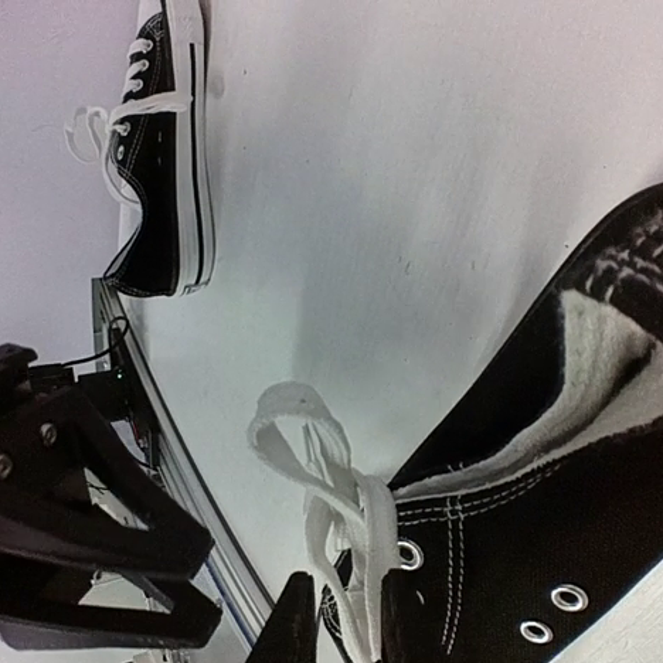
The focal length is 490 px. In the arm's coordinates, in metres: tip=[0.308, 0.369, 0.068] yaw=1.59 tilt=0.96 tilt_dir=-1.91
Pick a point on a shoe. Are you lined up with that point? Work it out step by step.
Shoe: at (148, 140)
Going straight down, the gripper lands at: (442, 544)
Error right in the picture ≈ -0.258 m
Error up in the picture ≈ 0.149 m
Picture right, in the arm's axes = (cos(yaw), sin(yaw)) = (cos(1.59), sin(1.59)) = (-0.019, 1.000)
Picture up, in the arm's axes = (-sin(yaw), cos(yaw)) = (-1.000, -0.019)
Move = error right × picture right + error up × picture up = -0.258 × (-0.019, 1.000) + 0.149 × (-1.000, -0.019) = (-0.144, -0.261) m
Goal = tip + move = (0.308, 0.369) + (-0.144, -0.261) = (0.164, 0.108) m
Distance to move = √((-0.144)² + (-0.261)²) = 0.298 m
Lined up (within 0.02 m)? 0.298 ≥ 0.02, so no
